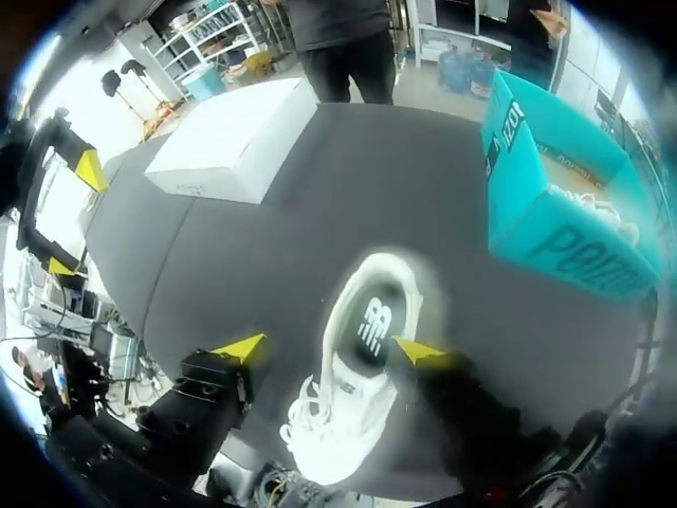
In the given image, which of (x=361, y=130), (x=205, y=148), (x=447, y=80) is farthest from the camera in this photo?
(x=447, y=80)

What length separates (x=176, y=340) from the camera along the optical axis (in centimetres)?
32.6

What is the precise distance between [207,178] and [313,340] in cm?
32.7

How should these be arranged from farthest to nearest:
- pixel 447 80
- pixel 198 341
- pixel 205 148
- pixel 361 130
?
pixel 447 80, pixel 361 130, pixel 205 148, pixel 198 341

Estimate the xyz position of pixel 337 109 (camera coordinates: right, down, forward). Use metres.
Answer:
(0.015, -0.337, 0.433)

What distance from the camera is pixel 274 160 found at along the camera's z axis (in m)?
0.380

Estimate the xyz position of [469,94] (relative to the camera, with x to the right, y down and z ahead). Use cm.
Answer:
(128.4, -150.7, 136.7)

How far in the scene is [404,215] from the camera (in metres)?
0.309

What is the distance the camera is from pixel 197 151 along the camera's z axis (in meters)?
0.347

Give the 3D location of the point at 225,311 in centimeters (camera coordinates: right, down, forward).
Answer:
(-16.9, 8.8, 32.2)

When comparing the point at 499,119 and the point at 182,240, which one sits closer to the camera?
the point at 499,119

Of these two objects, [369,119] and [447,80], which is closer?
[369,119]

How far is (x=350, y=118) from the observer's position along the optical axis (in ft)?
1.351

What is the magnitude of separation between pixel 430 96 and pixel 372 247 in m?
1.996

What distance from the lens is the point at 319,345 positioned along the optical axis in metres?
0.274

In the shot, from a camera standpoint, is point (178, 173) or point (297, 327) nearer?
point (297, 327)

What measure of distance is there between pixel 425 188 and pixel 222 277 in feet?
1.181

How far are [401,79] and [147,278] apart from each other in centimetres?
247.3

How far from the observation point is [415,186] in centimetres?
32.1

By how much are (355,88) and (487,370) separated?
2.320 metres

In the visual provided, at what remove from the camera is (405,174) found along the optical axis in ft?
1.090

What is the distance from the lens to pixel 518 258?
0.231m

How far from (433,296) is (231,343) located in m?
0.298
